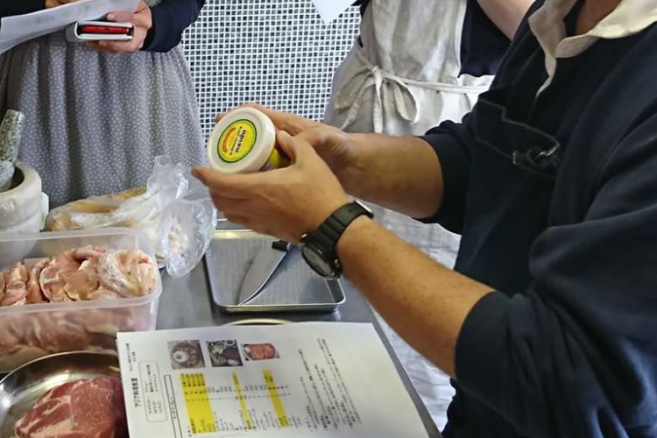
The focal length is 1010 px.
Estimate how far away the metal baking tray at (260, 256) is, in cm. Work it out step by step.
Opposite edges: (203, 257), (342, 304)
Actual span ≈ 24.0 cm
Span in the image = √((342 − 203)² + (304 − 257)²) = 147 px
Distance = focal length × actual span / span in the image = 1010 × 24.0 / 147 = 164.9 cm
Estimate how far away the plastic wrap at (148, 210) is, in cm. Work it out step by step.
Opposite edges: (53, 209), (196, 264)
Actual span ≈ 26.4 cm
Span in the image = √((196 − 53)² + (264 − 209)²) = 153 px
Distance = focal length × actual span / span in the image = 1010 × 26.4 / 153 = 174.3 cm
